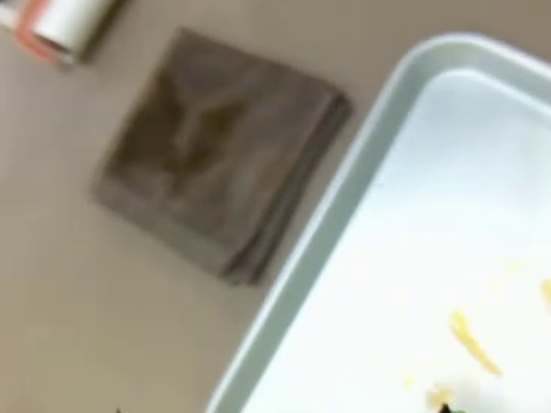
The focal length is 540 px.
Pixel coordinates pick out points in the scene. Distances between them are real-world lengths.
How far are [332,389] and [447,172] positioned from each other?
0.486 ft

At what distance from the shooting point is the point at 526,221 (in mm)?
297

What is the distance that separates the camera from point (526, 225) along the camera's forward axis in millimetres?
296

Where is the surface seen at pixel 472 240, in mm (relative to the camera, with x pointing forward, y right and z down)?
(305, 116, 18)

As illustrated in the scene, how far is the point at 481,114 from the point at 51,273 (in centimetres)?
33.9

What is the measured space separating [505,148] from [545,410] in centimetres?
15.5

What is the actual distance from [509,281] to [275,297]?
13.8 centimetres

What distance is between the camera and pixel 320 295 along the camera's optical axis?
0.33m

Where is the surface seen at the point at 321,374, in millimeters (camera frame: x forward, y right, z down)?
(316, 28, 101)

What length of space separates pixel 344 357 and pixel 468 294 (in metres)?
0.08

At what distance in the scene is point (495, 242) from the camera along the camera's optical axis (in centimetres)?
30.1

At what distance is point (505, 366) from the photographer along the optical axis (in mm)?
282

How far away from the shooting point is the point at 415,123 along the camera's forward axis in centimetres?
32.8

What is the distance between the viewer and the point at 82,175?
0.42m

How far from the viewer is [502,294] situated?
0.29 meters

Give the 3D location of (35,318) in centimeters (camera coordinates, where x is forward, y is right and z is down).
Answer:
(40.9, -19.7, 8.8)

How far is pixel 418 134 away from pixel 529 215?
0.08 meters

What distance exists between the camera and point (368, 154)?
1.046 feet
